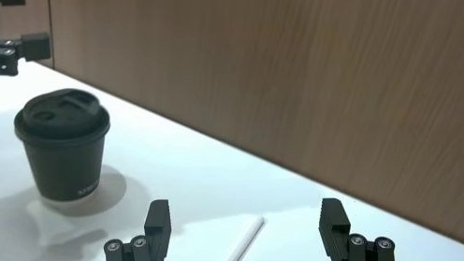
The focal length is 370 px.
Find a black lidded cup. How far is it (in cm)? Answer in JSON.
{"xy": [65, 147], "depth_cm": 34.0}
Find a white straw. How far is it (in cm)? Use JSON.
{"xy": [239, 251], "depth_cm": 38.1}
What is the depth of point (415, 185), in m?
0.440
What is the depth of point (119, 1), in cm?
54.8
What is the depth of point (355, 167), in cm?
47.0
